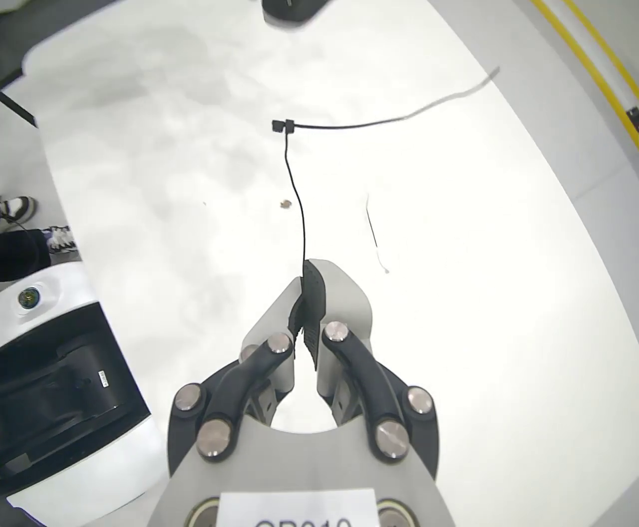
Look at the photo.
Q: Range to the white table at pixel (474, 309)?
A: 11.3 inches
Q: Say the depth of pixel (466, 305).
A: 11.3 inches
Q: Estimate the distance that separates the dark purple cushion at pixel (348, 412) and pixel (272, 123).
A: not in view
